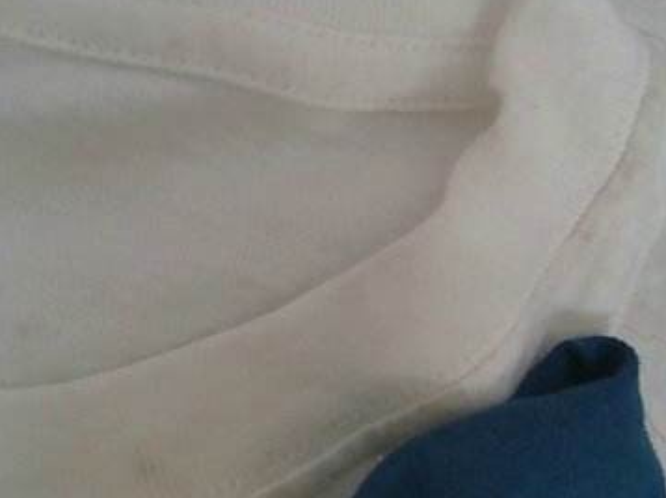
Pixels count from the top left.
Operator: what is distance of the white shirt at (118, 231) to the camera
Robot: The camera is 3.4 inches from the white shirt at (118, 231).
Operator: how far away is the spot at pixel (160, 456) from the camera in this shot
Robot: About 3.4 inches.
Operator: Tell me the distance between the camera and the spot at pixel (335, 23).
Robot: 3.5 inches or so.
Operator: What depth does the camera see the spot at pixel (328, 177) at?
Robot: About 3.6 inches.
Operator: How far back from the lens is the spot at pixel (592, 196)?
Robot: 3.8 inches.
Operator: Based on this photo, what's the distance between the spot at pixel (319, 8) and the white shirt at (118, 231)?
Robot: Approximately 1.4 inches.
